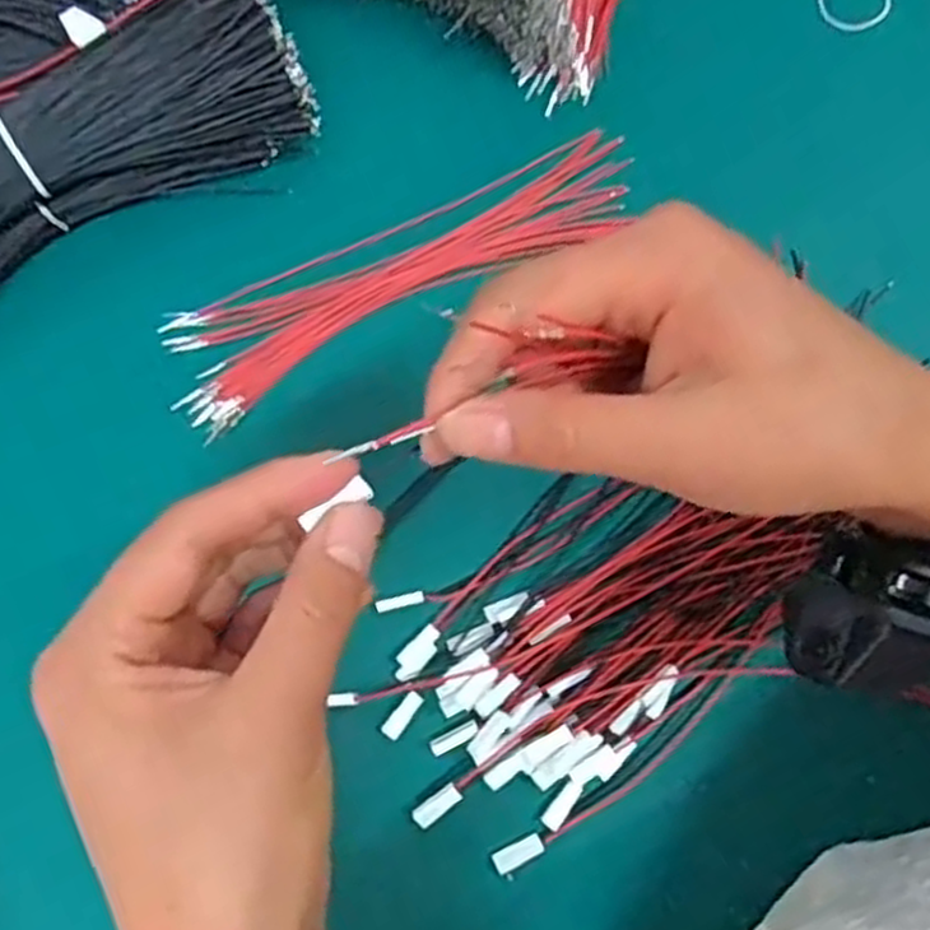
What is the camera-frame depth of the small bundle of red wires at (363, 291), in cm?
42.5
